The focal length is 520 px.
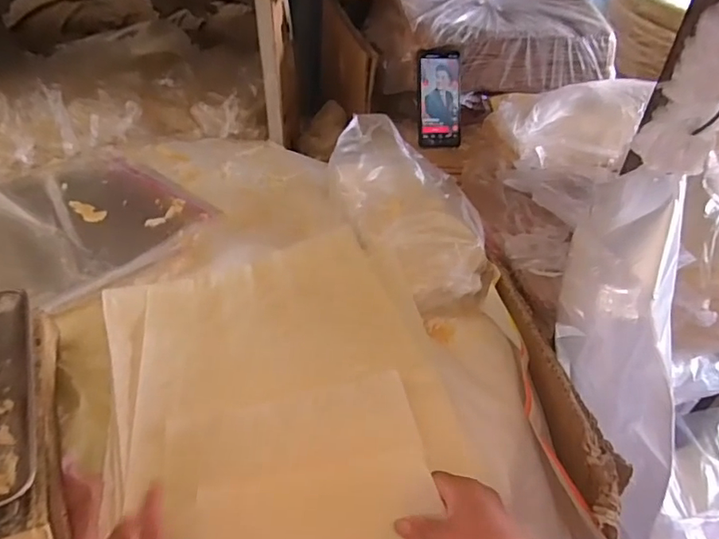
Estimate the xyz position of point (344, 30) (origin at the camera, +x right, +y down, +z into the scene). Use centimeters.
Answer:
(-2.8, -47.9, 105.6)

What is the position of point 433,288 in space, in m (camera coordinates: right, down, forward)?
(0.094, 0.024, 0.641)

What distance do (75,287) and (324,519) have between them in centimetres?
43.6

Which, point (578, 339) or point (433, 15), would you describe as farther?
point (433, 15)

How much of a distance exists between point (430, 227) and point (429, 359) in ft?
0.612

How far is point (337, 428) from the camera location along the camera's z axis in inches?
20.26

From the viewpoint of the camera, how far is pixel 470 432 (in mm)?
523

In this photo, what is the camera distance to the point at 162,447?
1.713ft

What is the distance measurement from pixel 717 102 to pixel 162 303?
602 millimetres

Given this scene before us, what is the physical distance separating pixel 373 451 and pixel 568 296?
9.54 inches

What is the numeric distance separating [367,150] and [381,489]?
1.588ft

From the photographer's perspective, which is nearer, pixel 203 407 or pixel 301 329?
pixel 203 407

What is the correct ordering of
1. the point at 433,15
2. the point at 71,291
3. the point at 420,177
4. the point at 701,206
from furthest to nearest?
the point at 433,15 → the point at 420,177 → the point at 71,291 → the point at 701,206

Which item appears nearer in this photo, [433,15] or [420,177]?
[420,177]

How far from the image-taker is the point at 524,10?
1.014 meters

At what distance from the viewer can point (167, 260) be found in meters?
0.722

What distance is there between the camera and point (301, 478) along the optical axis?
47.9 centimetres

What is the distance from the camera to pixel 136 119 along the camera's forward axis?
976 millimetres

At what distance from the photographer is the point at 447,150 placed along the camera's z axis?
91.5cm

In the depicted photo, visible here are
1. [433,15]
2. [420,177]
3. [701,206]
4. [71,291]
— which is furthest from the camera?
[433,15]

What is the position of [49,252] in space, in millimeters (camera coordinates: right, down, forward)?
(-418, -22, 720)

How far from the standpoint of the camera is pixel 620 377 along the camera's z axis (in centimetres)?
45.3

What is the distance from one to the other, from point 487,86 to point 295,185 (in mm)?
419
